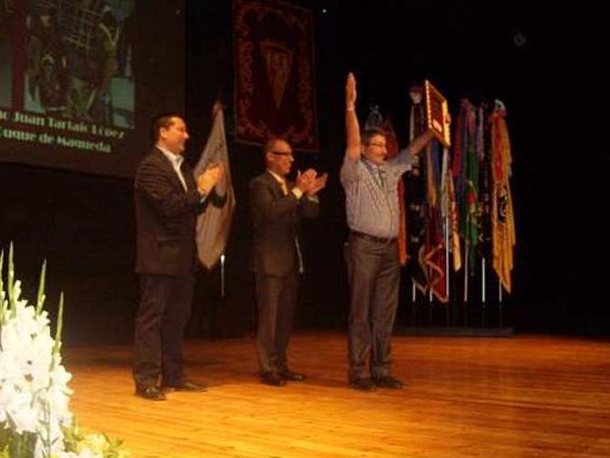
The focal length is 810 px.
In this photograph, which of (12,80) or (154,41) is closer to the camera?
(12,80)

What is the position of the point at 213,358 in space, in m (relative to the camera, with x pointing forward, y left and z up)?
(5.22, 0.59, -0.83)

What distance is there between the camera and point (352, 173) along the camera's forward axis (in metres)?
3.70

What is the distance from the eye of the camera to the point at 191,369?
4.58m

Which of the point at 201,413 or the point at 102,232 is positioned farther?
the point at 102,232

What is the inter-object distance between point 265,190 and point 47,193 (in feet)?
8.13

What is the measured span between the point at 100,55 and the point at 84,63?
153 millimetres

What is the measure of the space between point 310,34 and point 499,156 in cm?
223

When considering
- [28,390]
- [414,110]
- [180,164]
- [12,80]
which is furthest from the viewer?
[414,110]

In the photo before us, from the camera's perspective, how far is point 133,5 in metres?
5.92

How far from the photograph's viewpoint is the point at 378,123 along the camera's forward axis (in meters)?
7.52

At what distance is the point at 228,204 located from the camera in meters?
6.67

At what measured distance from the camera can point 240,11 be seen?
719cm

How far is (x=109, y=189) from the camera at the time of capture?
617cm

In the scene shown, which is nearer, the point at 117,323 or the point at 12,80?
the point at 12,80

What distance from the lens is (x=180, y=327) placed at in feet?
11.9

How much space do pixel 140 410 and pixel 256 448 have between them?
0.87 meters

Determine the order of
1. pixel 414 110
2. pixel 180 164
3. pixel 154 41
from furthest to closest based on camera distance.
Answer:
pixel 414 110 > pixel 154 41 > pixel 180 164

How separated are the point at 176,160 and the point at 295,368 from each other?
158 cm

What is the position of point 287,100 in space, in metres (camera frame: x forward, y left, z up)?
(7.54, 0.16, 1.19)

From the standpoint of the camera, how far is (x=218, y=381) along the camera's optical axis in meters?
4.06

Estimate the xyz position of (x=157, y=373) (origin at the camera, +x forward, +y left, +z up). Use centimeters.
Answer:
(351, 64, -63)

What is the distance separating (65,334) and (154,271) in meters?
2.81
